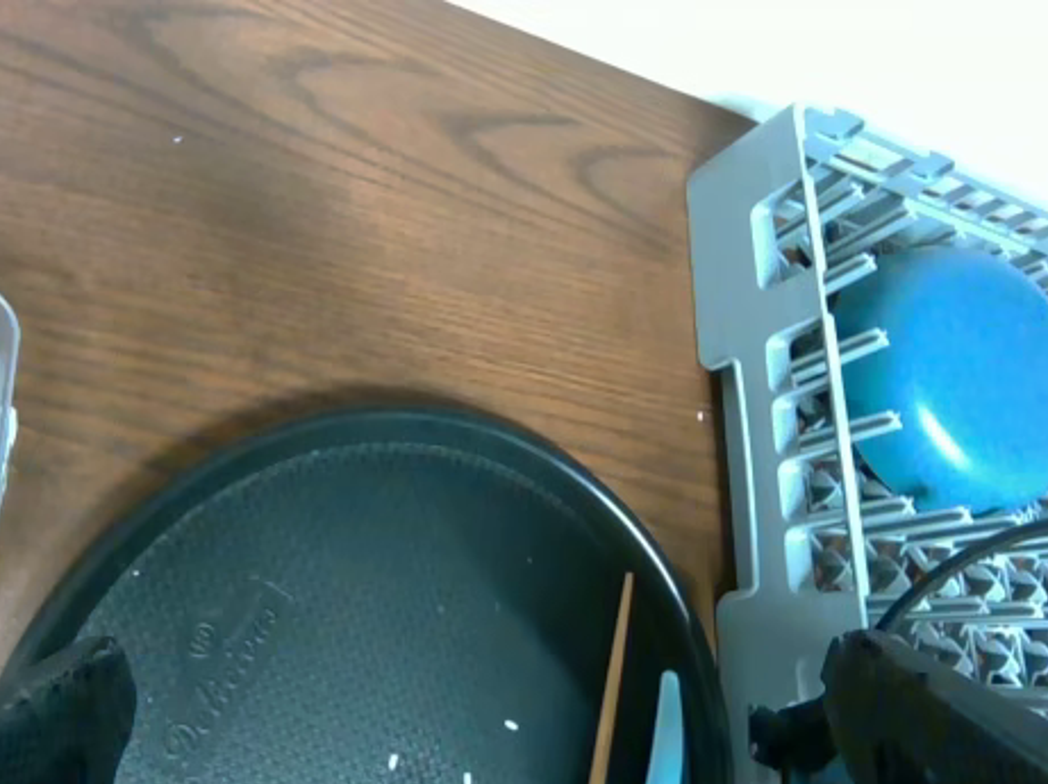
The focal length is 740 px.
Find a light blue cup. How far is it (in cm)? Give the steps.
Pixel: (980, 378)
Edges: (946, 248), (983, 509)
Size in the image = √((983 - 946)² + (509 - 248)²) = 264 px
Actual size ≈ 17.5 cm
Depth = focal length × actual size / size in the image = 740 × 17.5 / 264 = 49.1 cm
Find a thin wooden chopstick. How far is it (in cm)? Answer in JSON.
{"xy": [626, 598], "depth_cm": 42.4}
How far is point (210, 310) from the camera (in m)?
0.37
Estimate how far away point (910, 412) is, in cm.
45.5
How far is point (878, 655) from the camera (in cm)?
8.5
